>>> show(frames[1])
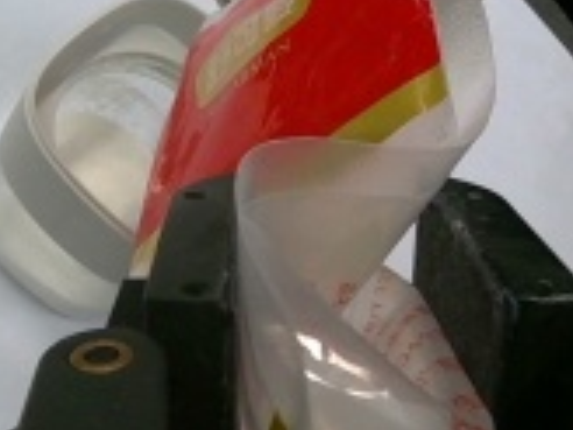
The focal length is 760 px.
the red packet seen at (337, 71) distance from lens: 0.116 m.
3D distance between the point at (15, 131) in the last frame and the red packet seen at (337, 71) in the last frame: 0.124 m.
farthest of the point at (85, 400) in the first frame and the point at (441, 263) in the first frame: The point at (441, 263) in the first frame.
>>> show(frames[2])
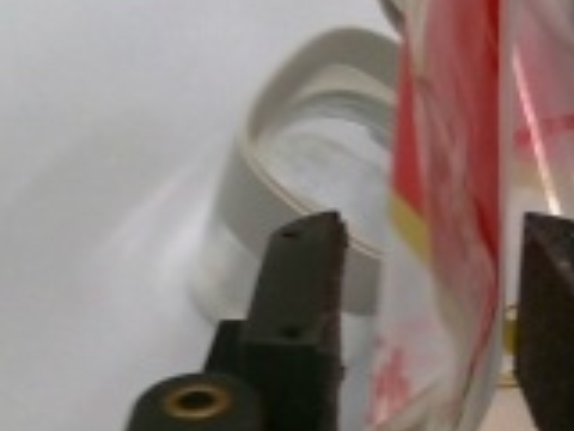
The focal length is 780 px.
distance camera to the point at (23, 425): 0.266 m.
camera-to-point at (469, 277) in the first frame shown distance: 0.091 m.
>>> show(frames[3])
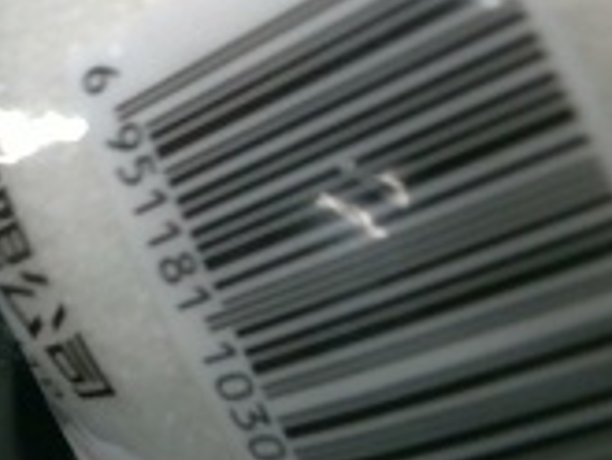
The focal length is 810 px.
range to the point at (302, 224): 0.056 m.
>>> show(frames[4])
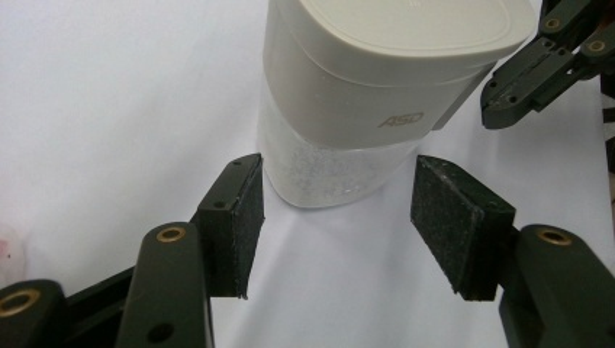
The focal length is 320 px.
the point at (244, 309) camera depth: 0.152 m.
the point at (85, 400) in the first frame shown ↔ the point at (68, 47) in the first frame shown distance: 0.162 m.
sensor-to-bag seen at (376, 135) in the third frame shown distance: 0.054 m.
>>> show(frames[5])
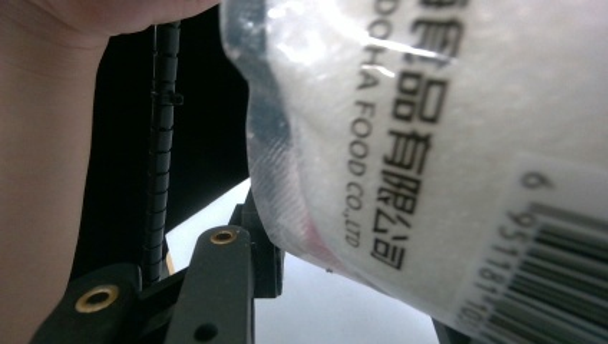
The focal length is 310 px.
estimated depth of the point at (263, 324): 0.252 m.
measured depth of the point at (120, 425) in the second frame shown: 0.273 m.
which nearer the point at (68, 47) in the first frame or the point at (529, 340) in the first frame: The point at (529, 340) in the first frame.
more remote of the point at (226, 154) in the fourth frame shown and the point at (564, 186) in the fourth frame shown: The point at (564, 186) in the fourth frame shown.
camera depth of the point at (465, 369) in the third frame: 0.059 m.
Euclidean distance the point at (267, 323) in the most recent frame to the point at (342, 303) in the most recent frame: 0.064 m.
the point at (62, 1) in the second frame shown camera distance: 0.358 m.
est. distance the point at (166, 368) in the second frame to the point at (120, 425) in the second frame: 0.026 m.
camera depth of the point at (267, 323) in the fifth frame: 0.252 m.
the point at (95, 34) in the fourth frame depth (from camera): 0.215 m.
